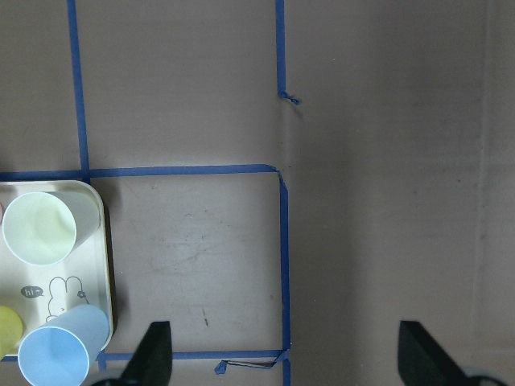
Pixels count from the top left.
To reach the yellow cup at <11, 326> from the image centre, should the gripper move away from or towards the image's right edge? Away from
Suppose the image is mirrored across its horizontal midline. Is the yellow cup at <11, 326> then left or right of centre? Left
